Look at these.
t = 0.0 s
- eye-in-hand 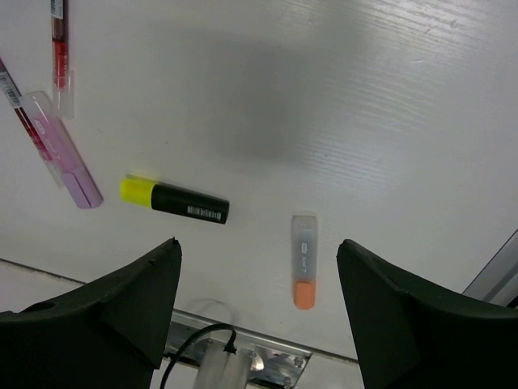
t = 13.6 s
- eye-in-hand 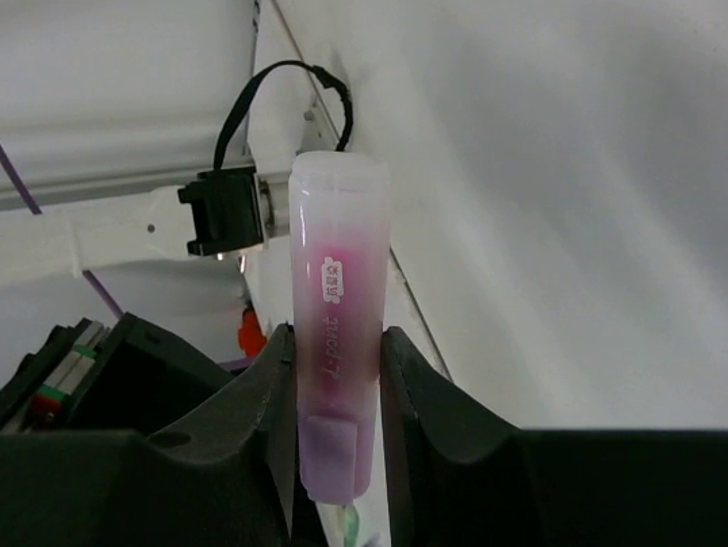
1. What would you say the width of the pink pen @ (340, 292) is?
2.3 centimeters.
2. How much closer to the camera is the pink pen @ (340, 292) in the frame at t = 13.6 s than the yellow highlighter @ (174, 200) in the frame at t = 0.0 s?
17.1 centimeters.
